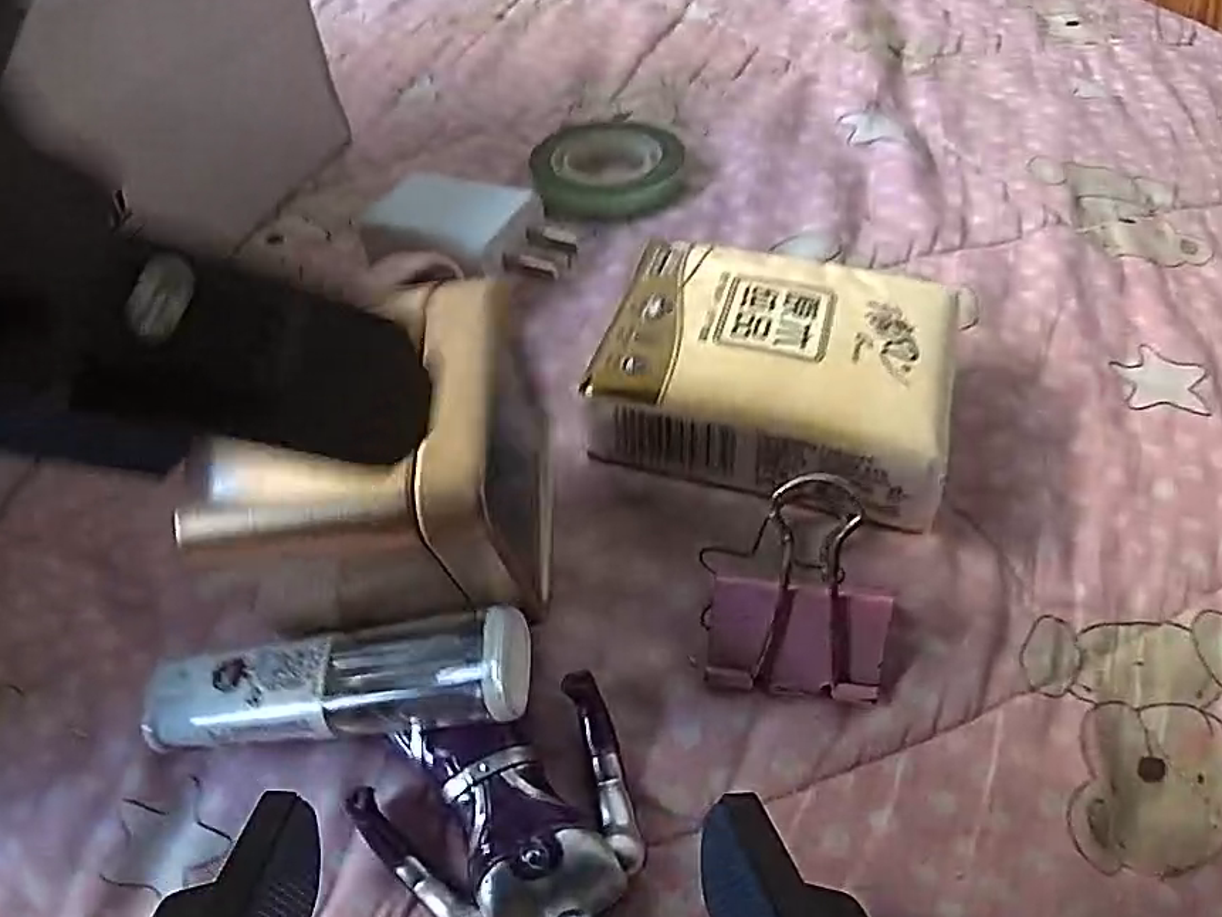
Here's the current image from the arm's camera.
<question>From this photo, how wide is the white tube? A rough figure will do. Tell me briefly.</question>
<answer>About 2 centimeters, judging by the image.</answer>
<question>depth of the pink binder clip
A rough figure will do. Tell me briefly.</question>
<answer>Approximately 15 centimeters.</answer>
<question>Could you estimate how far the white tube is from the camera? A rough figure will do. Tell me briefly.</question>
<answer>15 centimeters.</answer>
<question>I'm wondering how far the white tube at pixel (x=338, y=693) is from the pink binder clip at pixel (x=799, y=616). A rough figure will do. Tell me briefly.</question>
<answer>~8 centimeters</answer>
